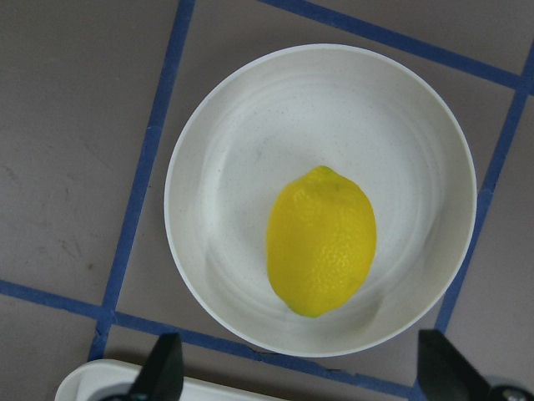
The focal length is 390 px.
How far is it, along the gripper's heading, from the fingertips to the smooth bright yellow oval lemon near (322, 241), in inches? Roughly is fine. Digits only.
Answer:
2
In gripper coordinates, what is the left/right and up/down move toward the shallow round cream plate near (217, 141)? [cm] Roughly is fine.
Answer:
left 5 / up 9
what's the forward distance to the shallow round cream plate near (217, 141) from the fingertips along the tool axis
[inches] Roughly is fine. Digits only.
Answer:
4
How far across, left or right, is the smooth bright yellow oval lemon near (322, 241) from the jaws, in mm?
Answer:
right 17
